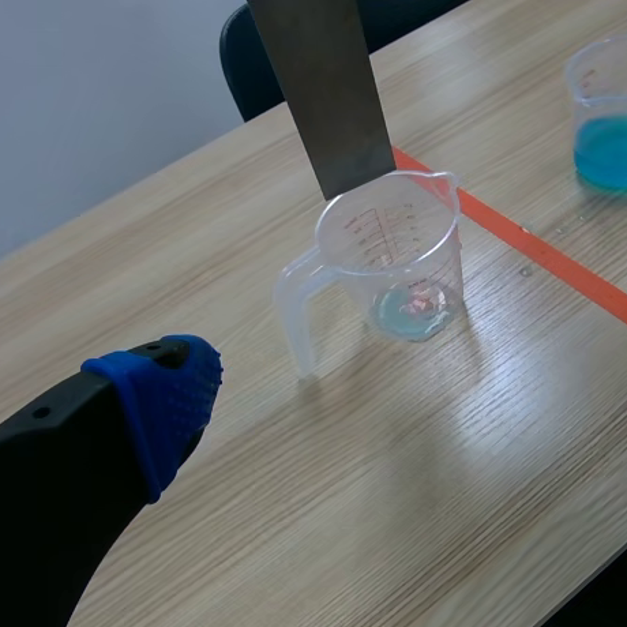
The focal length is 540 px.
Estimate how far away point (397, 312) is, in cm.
35.4
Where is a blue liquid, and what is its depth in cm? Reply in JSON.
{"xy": [623, 151], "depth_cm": 40.3}
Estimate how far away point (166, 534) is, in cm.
33.9
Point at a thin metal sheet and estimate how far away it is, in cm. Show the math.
Position in the image: (311, 36)
Edges: (287, 99), (369, 67)
Span in the image = √((369 − 287)² + (99 − 67)²) = 88 px
Physical span ≈ 5.5 cm
Distance from the camera = focal length × physical span ÷ span in the image = 540 × 5.5 ÷ 88 = 33.8 cm
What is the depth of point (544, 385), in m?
0.340
